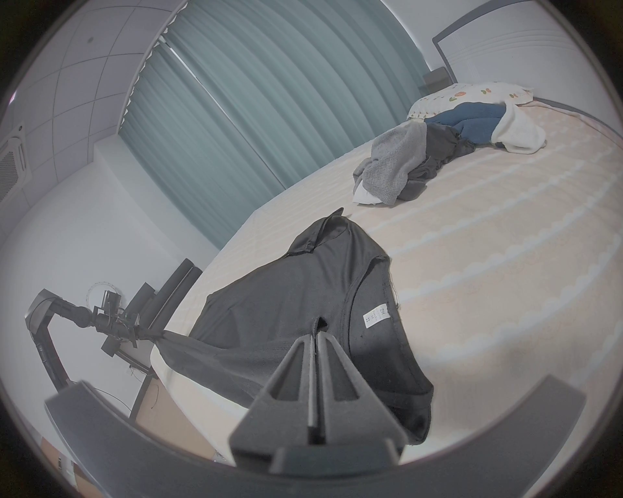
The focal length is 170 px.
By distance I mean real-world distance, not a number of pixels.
The vector from point (187, 277) to point (390, 113) has a length of 289.3cm.
The distance from point (391, 312) to point (273, 163) is 171.1cm.
The camera is separated from point (390, 113) by 106.9cm.
Along the camera's viewing axis, point (415, 190) is 28.8cm out.
Point (277, 322) appears at a camera distance of 27.0cm.
Point (391, 312) has a depth from the camera of 17.3cm.
